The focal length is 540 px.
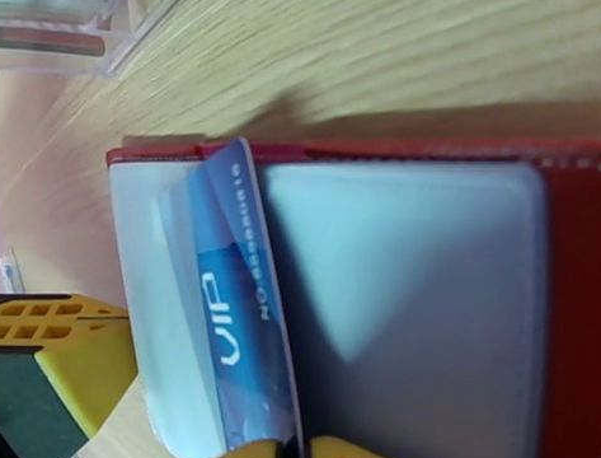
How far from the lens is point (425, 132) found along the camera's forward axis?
0.245 feet

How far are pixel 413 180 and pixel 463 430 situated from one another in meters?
0.04

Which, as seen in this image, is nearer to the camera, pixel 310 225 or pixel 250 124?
pixel 310 225

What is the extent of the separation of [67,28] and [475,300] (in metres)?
0.12

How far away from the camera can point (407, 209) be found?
2.77 inches

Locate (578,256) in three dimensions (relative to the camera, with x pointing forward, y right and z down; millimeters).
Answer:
(54, 31, 4)

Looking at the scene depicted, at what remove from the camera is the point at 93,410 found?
0.16 m

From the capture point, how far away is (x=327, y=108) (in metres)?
0.09

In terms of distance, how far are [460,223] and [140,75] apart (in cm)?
11.5

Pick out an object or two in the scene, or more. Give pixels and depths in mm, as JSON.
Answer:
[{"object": "blue card", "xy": [226, 328], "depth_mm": 105}]

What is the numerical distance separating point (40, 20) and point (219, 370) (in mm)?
93

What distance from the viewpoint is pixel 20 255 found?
440 mm

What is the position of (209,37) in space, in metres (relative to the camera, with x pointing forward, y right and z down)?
(0.113, -0.020, -0.043)

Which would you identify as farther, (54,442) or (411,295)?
(54,442)

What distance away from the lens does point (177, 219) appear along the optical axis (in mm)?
122

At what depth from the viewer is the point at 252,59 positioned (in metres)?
0.10

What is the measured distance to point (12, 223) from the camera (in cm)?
45.4
